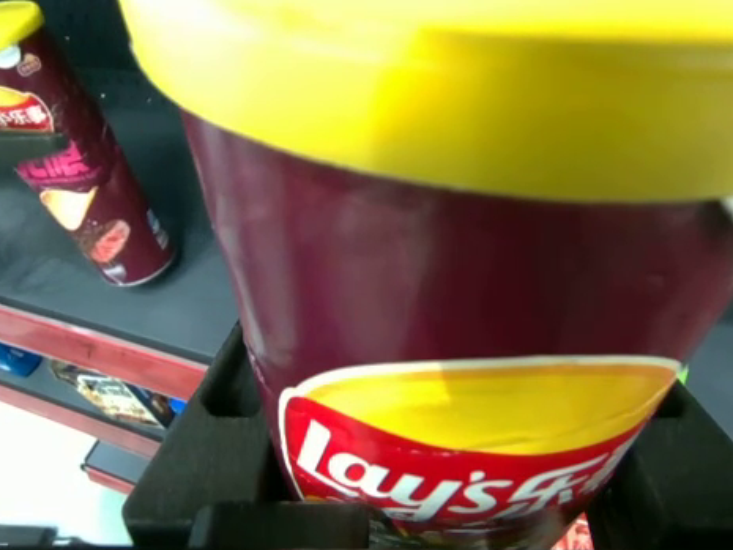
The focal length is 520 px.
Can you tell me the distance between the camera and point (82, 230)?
37.5 centimetres

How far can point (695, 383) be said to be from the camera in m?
0.29

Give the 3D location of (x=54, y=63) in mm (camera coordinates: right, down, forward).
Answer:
(-183, -124, 308)

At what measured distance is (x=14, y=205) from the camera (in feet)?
1.78

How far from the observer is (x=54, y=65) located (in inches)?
12.14

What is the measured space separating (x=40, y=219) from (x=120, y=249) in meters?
0.19

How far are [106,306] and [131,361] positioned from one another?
0.06 meters

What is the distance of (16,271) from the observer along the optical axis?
49.3 centimetres

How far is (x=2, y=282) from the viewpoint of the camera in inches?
19.14

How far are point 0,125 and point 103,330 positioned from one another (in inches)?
7.60

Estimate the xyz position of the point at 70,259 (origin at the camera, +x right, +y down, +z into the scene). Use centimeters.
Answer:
(-27.8, -1.5, 49.5)

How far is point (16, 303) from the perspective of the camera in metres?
0.47

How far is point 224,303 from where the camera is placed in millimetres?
440

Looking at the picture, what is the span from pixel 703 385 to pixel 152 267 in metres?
0.40

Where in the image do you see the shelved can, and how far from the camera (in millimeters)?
[84, 161], 341 millimeters
